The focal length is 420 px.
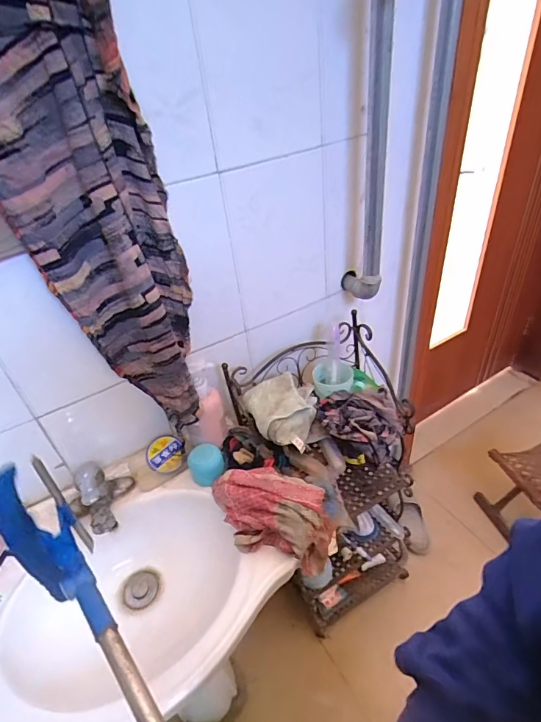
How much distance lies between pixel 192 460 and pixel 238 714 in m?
0.768

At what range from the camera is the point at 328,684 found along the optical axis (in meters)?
1.110

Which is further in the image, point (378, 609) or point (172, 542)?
point (378, 609)

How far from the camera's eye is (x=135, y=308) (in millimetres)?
639

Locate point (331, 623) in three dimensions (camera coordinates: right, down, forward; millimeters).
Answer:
(166, 718, 1139)

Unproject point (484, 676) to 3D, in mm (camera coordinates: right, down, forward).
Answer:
(150, 222, 292)

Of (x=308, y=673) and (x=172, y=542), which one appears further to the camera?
(x=308, y=673)

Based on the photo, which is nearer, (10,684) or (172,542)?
(10,684)

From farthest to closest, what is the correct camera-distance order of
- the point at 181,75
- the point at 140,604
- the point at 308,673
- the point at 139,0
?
1. the point at 308,673
2. the point at 140,604
3. the point at 181,75
4. the point at 139,0

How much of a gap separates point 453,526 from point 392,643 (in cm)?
40.6

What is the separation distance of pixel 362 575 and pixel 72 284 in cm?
109.9

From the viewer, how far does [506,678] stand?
0.284 metres

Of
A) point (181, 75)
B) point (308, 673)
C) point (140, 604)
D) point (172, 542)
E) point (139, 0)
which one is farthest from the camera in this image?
point (308, 673)

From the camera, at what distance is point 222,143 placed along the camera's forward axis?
67.9 centimetres

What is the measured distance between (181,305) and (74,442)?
40.7cm

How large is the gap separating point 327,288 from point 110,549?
0.663 m

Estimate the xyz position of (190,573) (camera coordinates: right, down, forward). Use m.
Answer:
(-0.153, 0.402, 0.789)

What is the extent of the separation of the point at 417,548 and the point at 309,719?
543mm

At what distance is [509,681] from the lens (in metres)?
0.283

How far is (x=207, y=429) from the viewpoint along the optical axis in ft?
2.541

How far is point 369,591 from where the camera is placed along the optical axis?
1206 mm

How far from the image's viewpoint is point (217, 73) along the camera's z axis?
0.585 metres

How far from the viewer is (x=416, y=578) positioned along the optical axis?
4.106 feet
